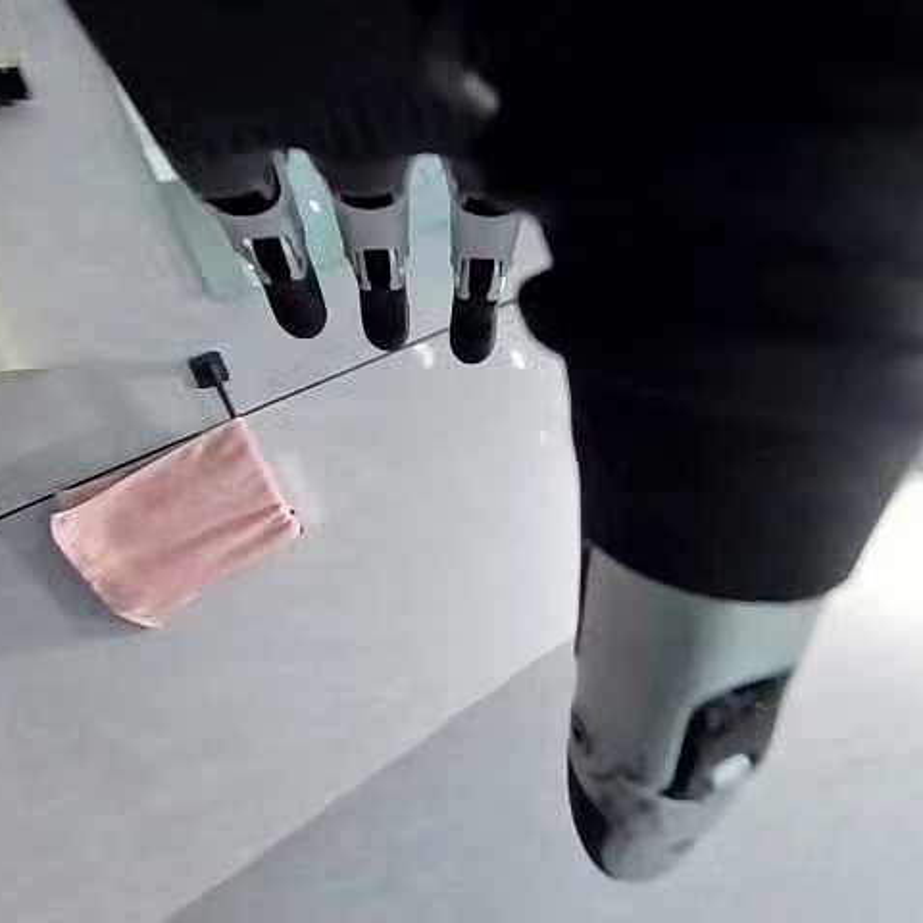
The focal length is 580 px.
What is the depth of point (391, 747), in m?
1.06
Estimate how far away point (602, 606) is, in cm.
8.1
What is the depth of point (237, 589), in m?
0.83
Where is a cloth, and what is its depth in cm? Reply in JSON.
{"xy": [220, 489], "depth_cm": 77.0}
